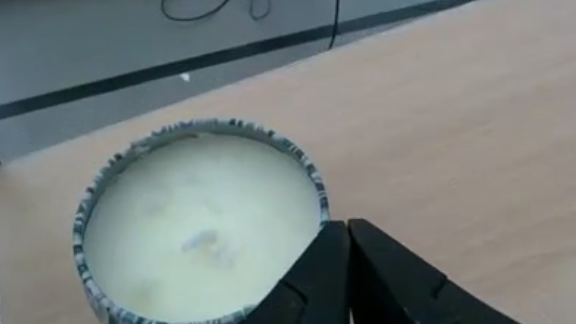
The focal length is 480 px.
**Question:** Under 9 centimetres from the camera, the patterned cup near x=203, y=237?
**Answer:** nope

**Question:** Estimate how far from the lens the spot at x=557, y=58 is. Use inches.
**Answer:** 8 inches

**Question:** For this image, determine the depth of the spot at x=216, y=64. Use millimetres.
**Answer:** 1683 millimetres

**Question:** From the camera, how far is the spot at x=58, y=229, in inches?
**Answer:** 6 inches

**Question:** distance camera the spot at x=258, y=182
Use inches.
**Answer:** 5 inches

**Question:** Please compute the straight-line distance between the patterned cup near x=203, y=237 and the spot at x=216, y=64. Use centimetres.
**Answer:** 163 centimetres

